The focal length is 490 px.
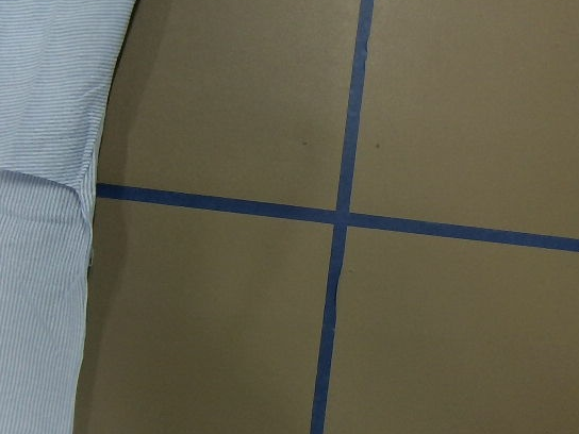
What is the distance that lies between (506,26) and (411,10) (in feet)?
0.247

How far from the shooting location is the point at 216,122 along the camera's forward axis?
0.359 meters

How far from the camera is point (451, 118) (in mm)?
369

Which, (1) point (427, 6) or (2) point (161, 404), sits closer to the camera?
(2) point (161, 404)

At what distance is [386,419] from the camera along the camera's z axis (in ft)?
1.171

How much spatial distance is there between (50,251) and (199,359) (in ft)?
0.418

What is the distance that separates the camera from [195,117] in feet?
1.175

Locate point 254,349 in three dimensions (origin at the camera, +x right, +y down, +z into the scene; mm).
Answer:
(-25, 95, 354)

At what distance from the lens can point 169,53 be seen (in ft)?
1.178

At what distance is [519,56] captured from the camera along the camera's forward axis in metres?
0.375

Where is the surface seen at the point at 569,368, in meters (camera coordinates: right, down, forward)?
(0.214, 0.116, 0.367)

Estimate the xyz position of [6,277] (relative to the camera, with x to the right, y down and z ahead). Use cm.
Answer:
(-19.4, 4.1, 34.4)

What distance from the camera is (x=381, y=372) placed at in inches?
14.10

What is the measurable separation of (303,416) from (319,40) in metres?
0.276

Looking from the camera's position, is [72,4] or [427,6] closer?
[72,4]

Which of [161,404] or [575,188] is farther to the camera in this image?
[575,188]

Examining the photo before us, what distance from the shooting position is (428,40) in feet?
1.218

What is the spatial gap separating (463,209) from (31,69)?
0.323 metres

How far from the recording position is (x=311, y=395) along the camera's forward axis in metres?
0.355

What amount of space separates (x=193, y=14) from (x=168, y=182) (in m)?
0.124

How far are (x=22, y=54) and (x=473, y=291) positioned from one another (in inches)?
14.31
